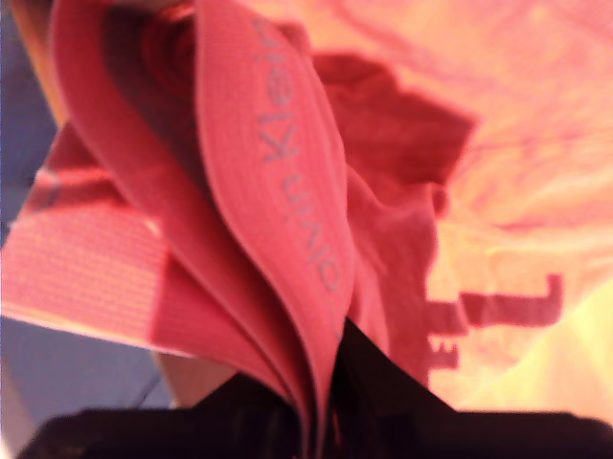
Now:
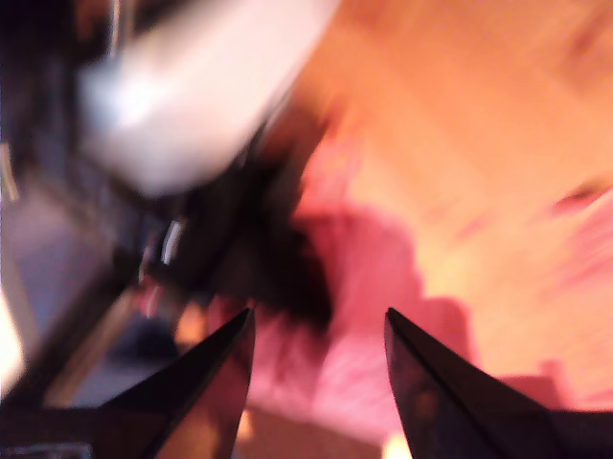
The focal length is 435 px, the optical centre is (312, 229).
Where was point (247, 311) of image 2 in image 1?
on the gripper
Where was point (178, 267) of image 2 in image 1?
moved
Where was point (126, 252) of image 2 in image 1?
moved
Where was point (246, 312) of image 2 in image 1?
on the gripper
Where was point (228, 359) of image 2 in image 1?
on the gripper
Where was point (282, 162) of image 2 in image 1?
moved
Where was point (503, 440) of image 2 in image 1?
on the gripper
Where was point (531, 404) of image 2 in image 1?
on the gripper
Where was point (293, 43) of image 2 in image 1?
moved
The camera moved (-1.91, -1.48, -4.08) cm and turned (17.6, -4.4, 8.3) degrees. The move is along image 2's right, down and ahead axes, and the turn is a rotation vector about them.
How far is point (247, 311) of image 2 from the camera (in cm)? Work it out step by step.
In image 1: it moves with the camera, so can't triangulate
Depth ≈ 12.6 cm
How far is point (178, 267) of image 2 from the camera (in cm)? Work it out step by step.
In image 1: it moved, so can't triangulate
Depth ≈ 13.4 cm
